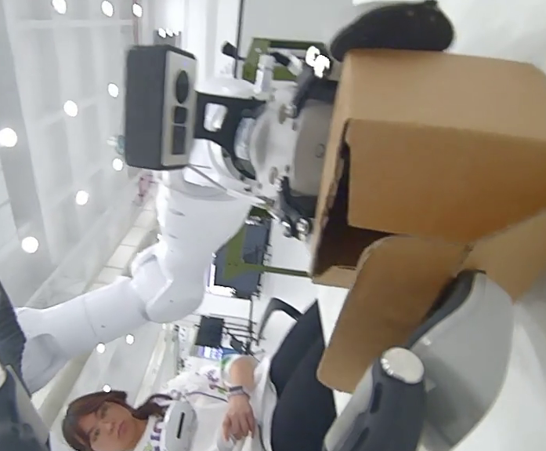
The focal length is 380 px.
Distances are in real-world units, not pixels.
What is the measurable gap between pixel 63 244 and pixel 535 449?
6551mm

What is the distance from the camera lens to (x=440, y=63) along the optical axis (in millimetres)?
169

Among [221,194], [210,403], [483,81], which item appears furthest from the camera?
[210,403]

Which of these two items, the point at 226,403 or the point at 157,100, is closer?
the point at 157,100

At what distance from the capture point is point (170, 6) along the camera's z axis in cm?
649.8

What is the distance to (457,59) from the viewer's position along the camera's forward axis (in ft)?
0.575

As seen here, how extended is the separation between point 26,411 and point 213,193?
1.154 feet

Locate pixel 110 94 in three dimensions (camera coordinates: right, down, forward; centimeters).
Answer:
(-286.3, -236.3, 633.8)

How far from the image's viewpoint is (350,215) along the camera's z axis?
0.479 ft

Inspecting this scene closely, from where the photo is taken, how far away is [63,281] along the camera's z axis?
5.650m

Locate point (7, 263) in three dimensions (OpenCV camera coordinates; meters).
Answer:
(-3.701, 0.505, 4.638)

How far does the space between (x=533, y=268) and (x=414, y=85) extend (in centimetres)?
7.8

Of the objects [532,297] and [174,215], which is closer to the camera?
[532,297]

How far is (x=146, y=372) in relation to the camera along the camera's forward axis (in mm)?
5557

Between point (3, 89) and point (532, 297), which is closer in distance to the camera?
point (532, 297)

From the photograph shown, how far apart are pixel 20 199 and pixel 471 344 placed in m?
6.043

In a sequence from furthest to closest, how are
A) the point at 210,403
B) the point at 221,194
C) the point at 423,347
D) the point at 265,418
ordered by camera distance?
1. the point at 210,403
2. the point at 265,418
3. the point at 221,194
4. the point at 423,347

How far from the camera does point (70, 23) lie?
5.187m

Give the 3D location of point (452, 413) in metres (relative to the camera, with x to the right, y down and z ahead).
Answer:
(0.035, 0.037, 0.075)

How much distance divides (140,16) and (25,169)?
12.255 feet

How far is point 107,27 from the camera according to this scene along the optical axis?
19.858 feet

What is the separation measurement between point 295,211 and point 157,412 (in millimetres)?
1052

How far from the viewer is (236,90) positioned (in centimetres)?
34.3
